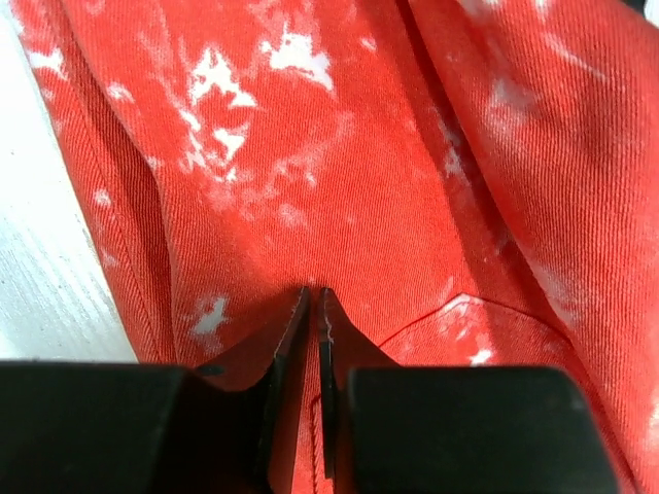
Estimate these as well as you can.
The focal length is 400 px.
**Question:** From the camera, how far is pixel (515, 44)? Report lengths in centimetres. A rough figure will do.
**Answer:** roughly 12 cm

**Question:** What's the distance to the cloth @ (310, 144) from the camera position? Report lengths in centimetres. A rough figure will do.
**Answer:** roughly 14 cm

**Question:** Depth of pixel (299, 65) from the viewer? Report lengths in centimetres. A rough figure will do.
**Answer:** roughly 13 cm

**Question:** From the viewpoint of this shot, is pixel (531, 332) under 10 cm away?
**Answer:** no

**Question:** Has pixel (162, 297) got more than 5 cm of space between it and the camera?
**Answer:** yes

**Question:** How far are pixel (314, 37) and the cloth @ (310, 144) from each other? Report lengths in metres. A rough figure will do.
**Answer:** roughly 0.04 m

